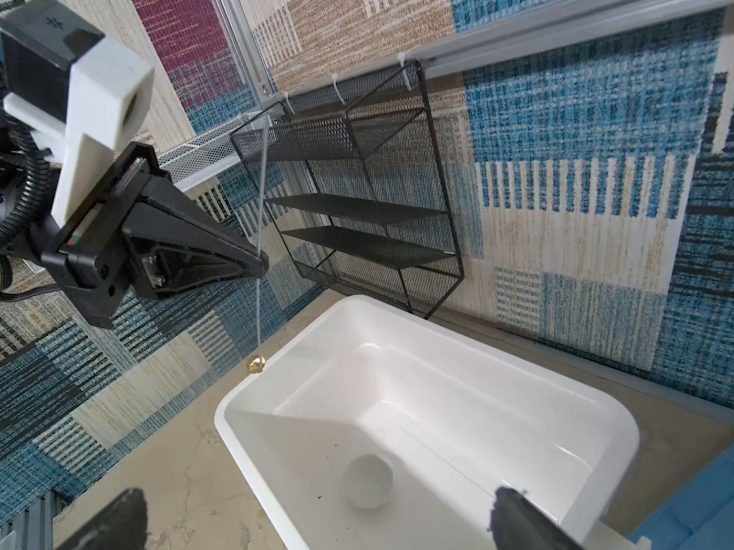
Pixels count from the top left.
Robot self-check: advance 0.2 metres in gripper direction; still short of the white tub at 380,384?
Answer: yes
Could you tell me how far to the left or right the white tub at 380,384 is from the fingers?
Answer: right by 0.093 metres
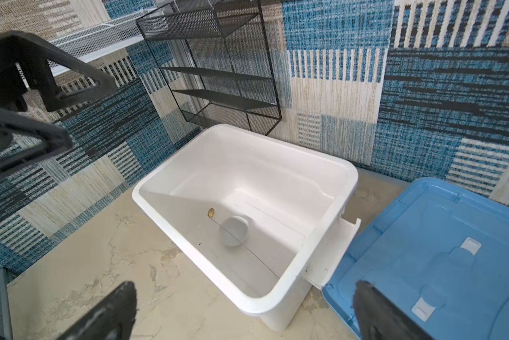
Robot self-check: advance 0.26 metres in gripper direction; still short of the blue lid at 494,293?
Answer: no
Could you tell me how far to the left or right the blue lid at 494,293 is from the fingers?
Answer: right by 0.354 metres
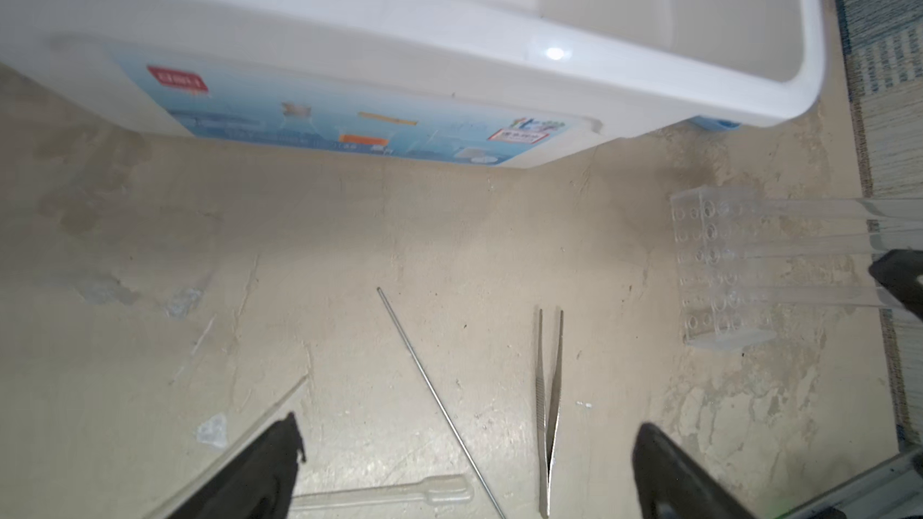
Robot self-check: advance 0.07 metres in gripper direction; still short of the long thin metal spoon at 378,287?
Answer: yes
Could you tell me how far to the left or right the long thin metal spoon at 378,287 is from the fingers?
Answer: left by 0.055 metres
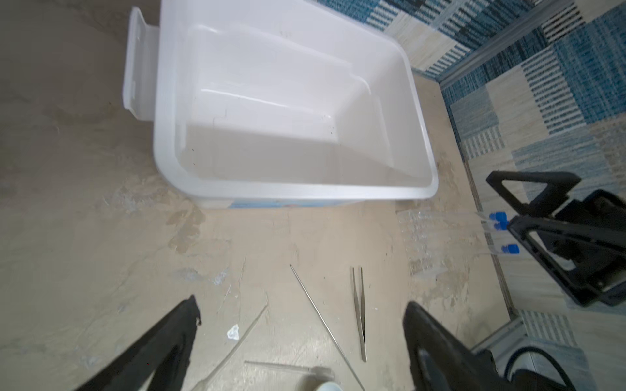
Robot self-check: advance 0.2 metres in gripper direction; still short of the white tub at 283,109?
Answer: yes
Could you tell me how far to the left or right the white tub at 283,109 is from the fingers?
Answer: left by 0.027 metres
